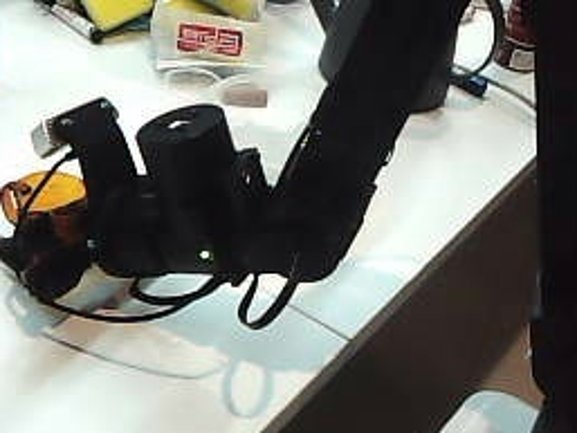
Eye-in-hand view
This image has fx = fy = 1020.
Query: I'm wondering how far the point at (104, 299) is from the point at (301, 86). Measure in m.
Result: Roughly 0.42 meters.
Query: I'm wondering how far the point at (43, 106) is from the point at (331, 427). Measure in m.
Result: Roughly 0.93 meters.
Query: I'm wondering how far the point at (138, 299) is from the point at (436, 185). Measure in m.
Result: Roughly 0.37 meters.
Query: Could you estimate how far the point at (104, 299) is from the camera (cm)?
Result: Roughly 77 centimeters.
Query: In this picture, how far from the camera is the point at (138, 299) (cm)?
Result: It's about 74 centimeters away.
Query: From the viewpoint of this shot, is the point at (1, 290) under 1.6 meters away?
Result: yes
